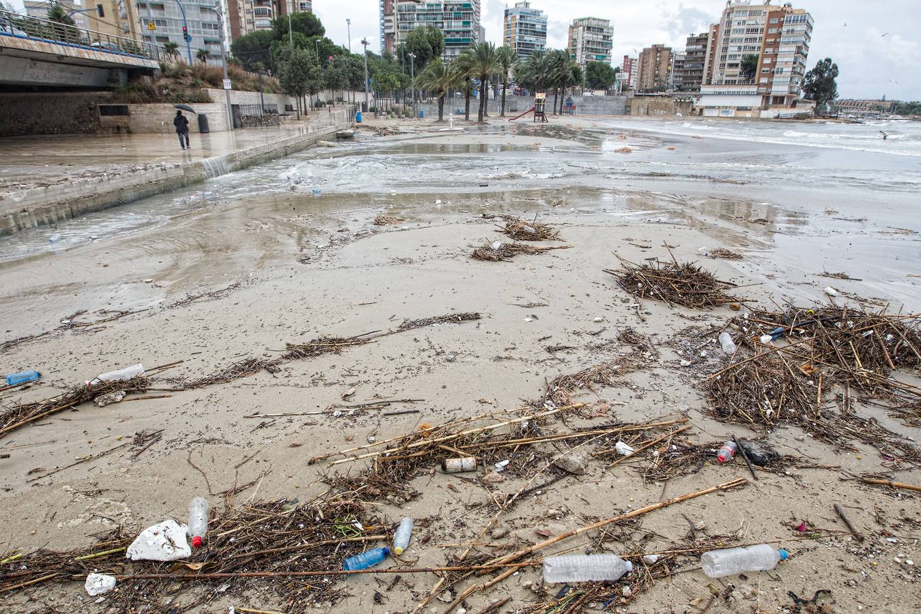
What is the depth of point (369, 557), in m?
2.514
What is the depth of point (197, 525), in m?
2.729
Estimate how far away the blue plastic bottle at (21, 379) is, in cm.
426.4
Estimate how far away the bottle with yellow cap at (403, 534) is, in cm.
265.0
